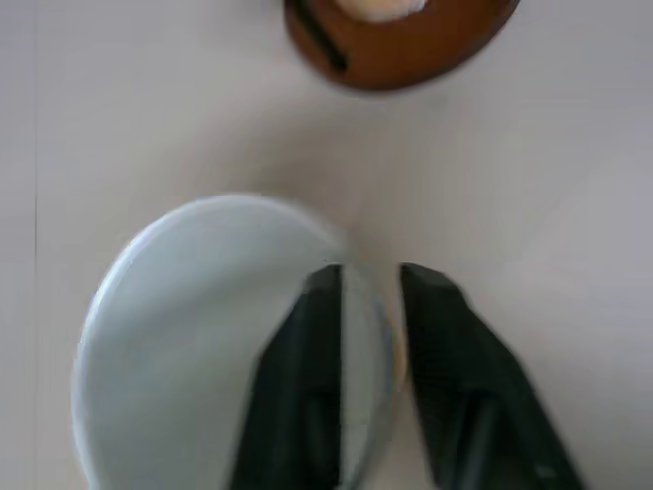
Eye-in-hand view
Input: For the spot at pixel [493, 35] and the spot at pixel [112, 401], how much farther from the camera is the first? Give it in inches.
Output: 1.7
Input: What's the camera depth reading for the spot at pixel [103, 327]? Give it in inches.
Output: 4.4
Input: What's the range from the camera to the spot at pixel [184, 232]? Give it in inches.
Output: 4.5
Input: How far is the spot at pixel [104, 343] from where the picture was taken? Give it in inches.
Output: 4.4
Input: How far away does the spot at pixel [120, 313] sit from the point where this was shot? Give it in inches.
Output: 4.5
